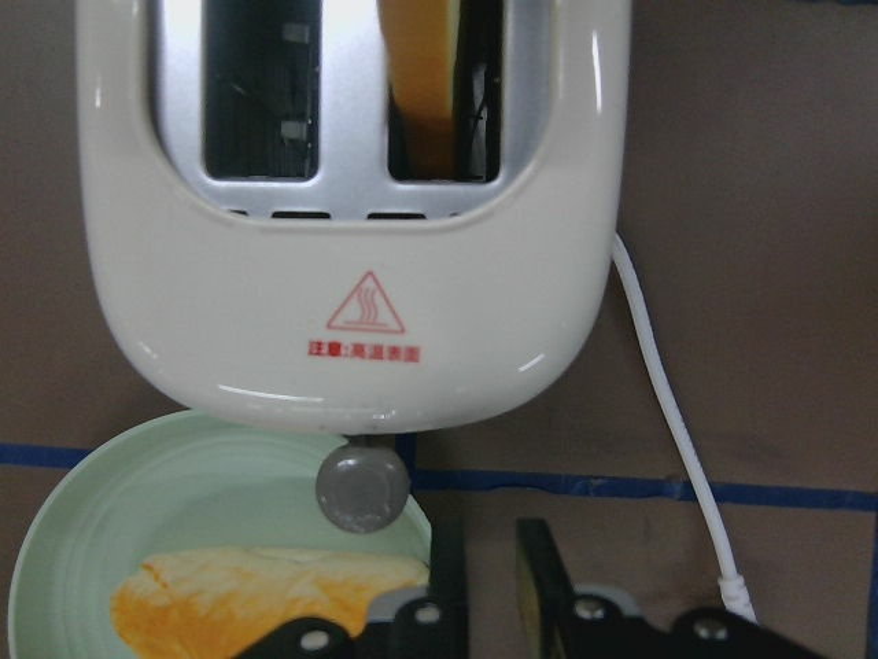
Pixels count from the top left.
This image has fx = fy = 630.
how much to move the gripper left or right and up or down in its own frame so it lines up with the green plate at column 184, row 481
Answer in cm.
13.2 left and 2.4 down

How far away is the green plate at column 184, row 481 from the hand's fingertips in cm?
18.9

